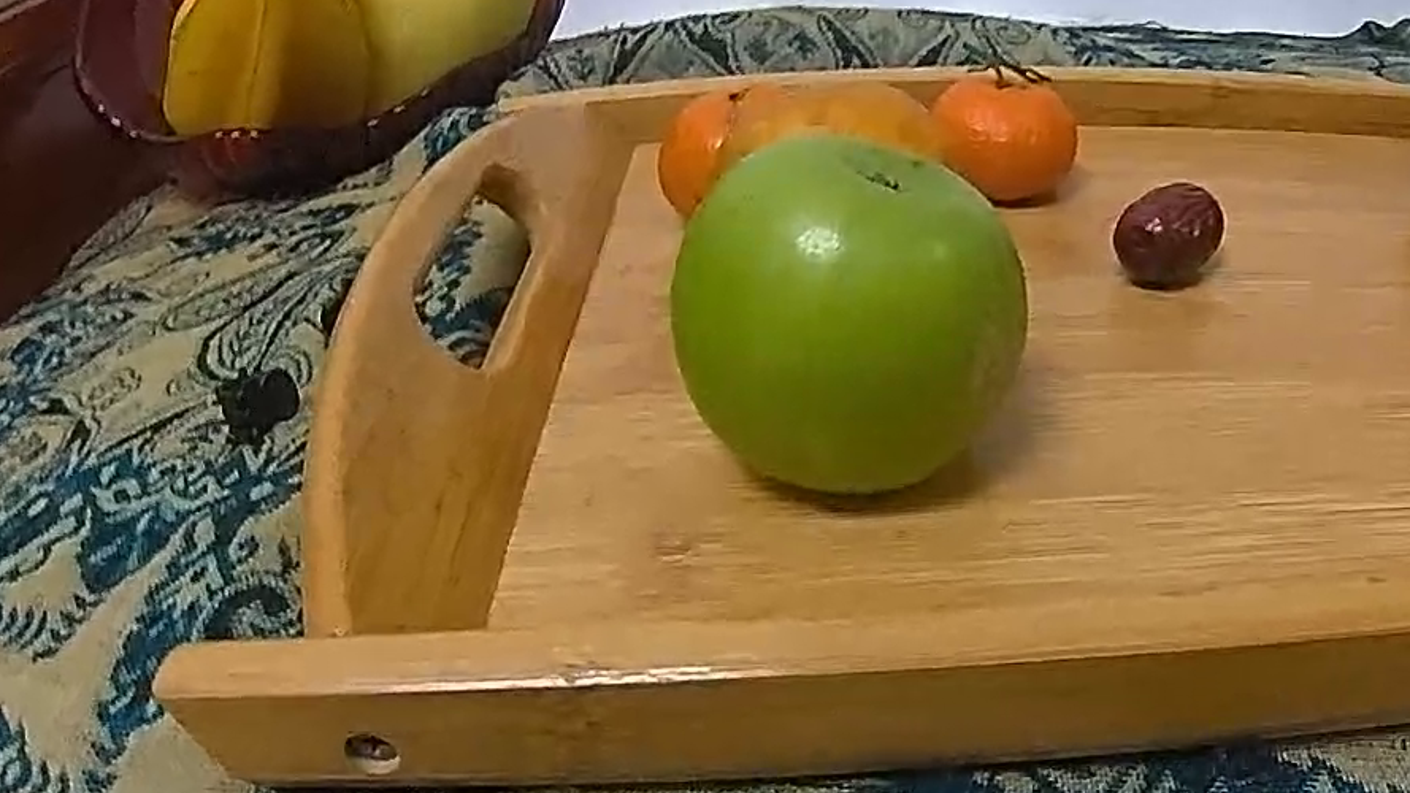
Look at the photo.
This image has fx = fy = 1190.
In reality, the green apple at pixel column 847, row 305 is 2.3 inches wide.
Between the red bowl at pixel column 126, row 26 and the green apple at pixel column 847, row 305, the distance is 17.4 inches.
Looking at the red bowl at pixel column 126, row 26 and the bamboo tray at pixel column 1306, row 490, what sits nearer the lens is the bamboo tray.
